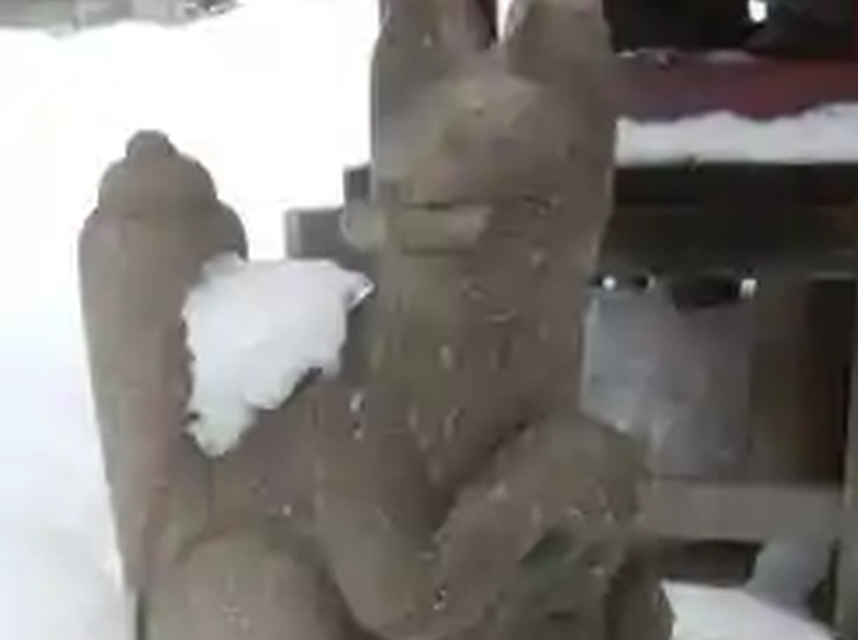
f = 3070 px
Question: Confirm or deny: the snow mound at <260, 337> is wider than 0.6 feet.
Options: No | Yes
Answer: No

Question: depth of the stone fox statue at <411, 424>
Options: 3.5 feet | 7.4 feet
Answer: 7.4 feet

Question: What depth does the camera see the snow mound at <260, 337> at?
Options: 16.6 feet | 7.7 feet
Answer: 7.7 feet

